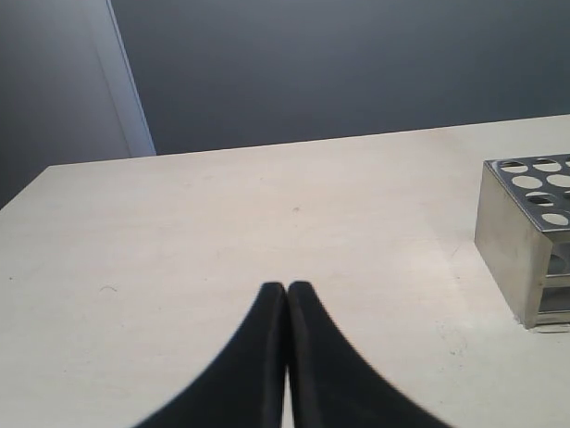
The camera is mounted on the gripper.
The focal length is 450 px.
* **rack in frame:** Y.
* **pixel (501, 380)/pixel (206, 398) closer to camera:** Pixel (206, 398).
